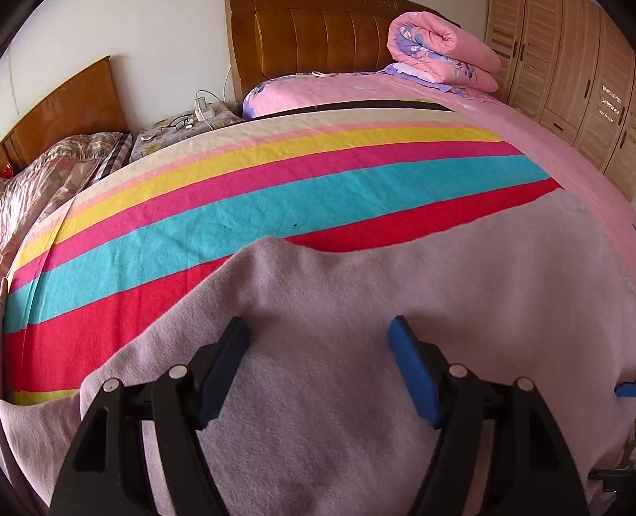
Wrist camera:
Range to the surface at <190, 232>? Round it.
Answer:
Maybe 7 in.
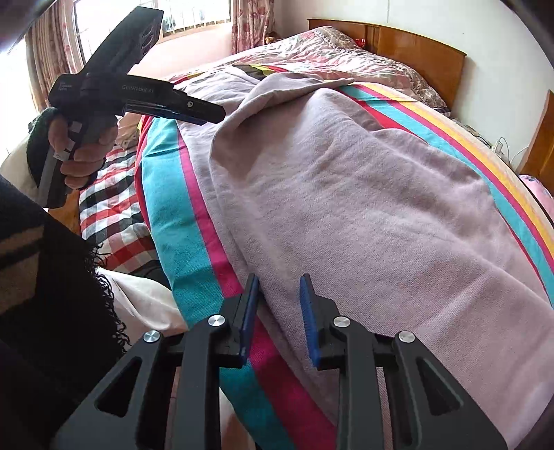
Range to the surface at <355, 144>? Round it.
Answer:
Maybe 8 in.
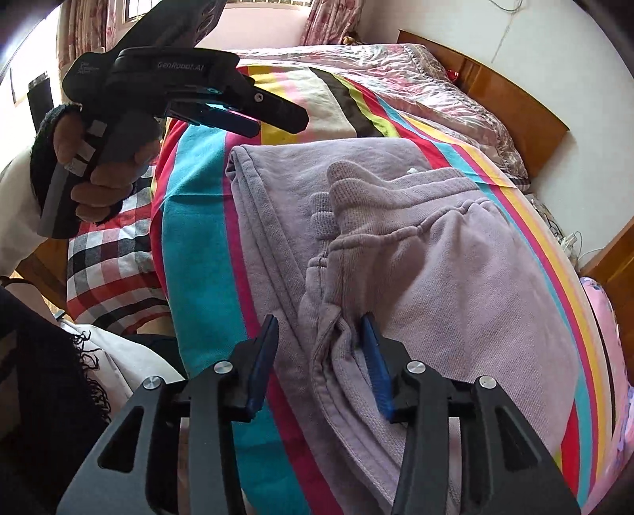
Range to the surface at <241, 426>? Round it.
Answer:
Maybe 4 in.
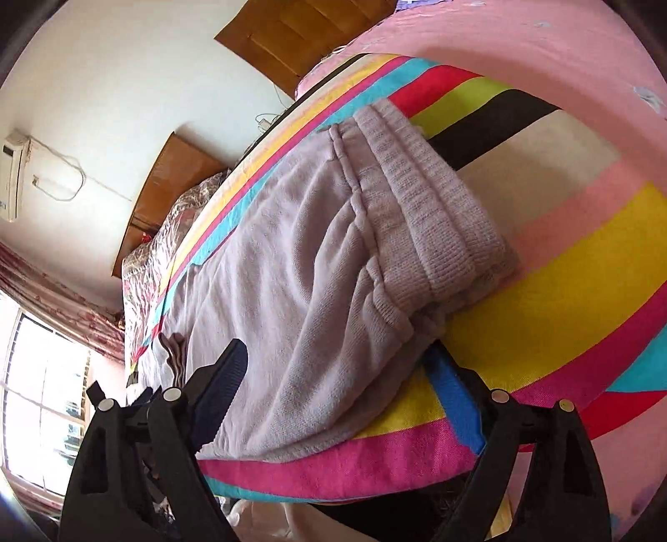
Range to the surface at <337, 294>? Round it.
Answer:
Maybe 5 in.
